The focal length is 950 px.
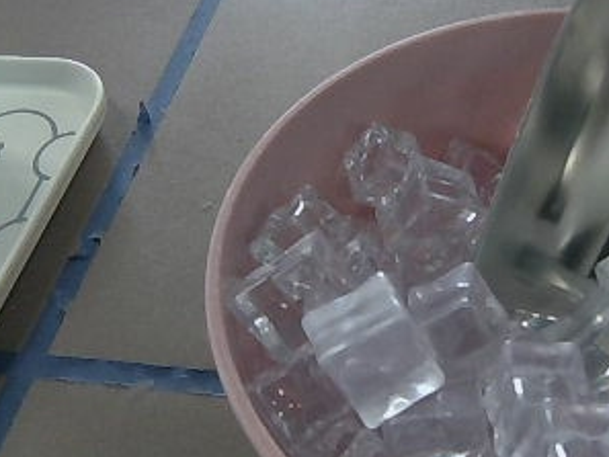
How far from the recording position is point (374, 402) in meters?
0.238

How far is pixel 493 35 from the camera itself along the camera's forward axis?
0.955ft

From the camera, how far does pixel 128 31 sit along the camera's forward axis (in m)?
0.478

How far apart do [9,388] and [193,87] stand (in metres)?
0.162

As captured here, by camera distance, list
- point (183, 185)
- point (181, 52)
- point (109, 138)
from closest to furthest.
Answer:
1. point (183, 185)
2. point (109, 138)
3. point (181, 52)

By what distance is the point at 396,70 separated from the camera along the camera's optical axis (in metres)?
0.288

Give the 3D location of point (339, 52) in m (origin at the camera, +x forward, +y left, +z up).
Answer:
(0.445, -0.016, 0.082)

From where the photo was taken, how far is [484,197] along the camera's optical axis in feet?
0.959

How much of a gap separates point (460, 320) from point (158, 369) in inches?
5.01

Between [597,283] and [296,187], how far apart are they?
8.9 cm

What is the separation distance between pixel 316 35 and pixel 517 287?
0.742 feet

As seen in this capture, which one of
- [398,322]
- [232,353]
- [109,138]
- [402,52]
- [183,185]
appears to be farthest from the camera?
[109,138]

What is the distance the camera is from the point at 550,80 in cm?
26.4

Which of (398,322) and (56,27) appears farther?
(56,27)

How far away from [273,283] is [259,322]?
0.014 metres

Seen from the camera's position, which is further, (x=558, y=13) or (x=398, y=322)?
(x=558, y=13)

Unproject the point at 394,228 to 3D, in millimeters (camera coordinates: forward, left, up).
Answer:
(283, -27, 0)

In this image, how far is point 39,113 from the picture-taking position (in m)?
0.441

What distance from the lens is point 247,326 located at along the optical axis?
0.804 ft

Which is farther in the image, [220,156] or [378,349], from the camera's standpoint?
[220,156]

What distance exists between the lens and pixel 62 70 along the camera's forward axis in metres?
0.446

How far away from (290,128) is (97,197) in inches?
6.04

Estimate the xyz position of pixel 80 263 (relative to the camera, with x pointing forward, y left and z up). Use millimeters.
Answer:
(378, 84, -13)
